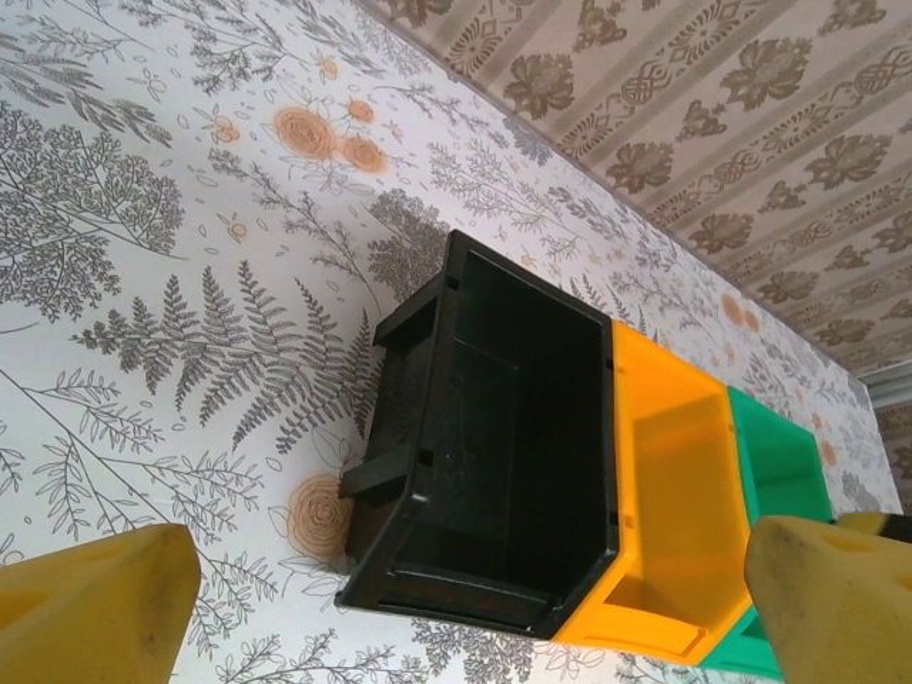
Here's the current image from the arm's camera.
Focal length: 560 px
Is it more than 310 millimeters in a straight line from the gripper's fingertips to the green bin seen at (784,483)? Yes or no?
yes
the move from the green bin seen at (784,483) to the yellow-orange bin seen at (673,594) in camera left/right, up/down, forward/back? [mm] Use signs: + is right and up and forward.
(-123, -50, -86)
